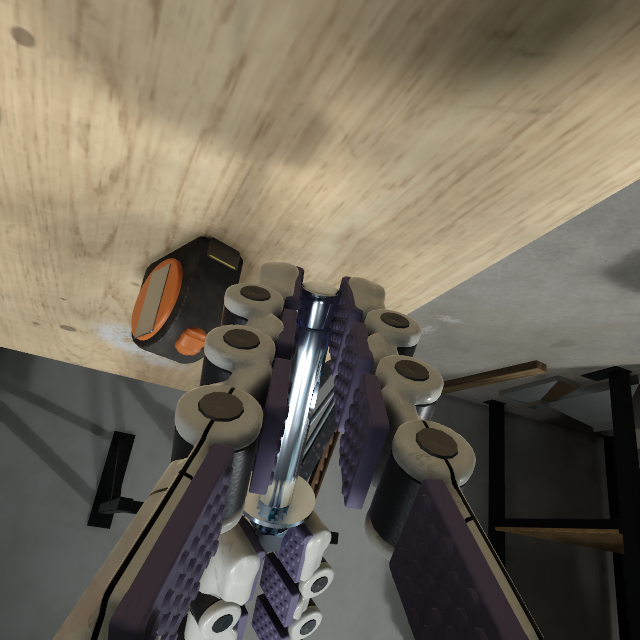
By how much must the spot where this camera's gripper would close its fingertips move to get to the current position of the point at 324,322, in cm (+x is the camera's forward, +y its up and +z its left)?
(0.9, 0.2, -0.2)

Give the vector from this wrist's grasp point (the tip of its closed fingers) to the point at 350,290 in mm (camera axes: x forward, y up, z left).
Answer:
(3, 12, -10)

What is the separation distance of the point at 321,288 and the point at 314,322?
0.01m

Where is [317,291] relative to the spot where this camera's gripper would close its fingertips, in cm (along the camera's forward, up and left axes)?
(0.6, 1.1, 0.0)

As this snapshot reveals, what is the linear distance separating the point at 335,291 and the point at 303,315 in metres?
0.01

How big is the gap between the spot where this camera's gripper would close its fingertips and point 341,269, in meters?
0.18

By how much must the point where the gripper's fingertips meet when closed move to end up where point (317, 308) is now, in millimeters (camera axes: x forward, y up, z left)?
(6, 7, 0)

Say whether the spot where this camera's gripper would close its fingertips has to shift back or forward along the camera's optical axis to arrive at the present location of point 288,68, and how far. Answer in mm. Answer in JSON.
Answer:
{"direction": "forward", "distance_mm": 49}

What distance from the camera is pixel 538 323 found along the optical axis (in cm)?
236.2

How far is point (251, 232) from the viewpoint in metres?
0.31

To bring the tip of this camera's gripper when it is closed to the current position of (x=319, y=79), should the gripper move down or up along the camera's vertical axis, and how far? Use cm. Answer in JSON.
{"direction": "up", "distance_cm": 9.4}

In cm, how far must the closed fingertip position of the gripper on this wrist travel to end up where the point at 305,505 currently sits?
7.3

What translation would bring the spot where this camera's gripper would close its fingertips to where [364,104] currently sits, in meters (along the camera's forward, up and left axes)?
(0.060, 0.088, -0.019)

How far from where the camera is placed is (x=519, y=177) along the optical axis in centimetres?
23.5

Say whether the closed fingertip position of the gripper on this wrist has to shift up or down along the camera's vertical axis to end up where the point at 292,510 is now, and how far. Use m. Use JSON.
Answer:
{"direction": "down", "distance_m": 0.063}

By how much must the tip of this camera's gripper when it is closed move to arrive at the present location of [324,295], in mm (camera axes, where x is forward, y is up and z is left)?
(5, 10, -2)

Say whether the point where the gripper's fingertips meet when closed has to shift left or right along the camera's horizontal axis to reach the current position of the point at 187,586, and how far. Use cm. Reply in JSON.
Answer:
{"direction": "left", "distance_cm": 1.8}

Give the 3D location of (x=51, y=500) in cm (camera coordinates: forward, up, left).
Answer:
(236.4, -80.2, 119.2)

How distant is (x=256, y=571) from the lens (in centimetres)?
18.0
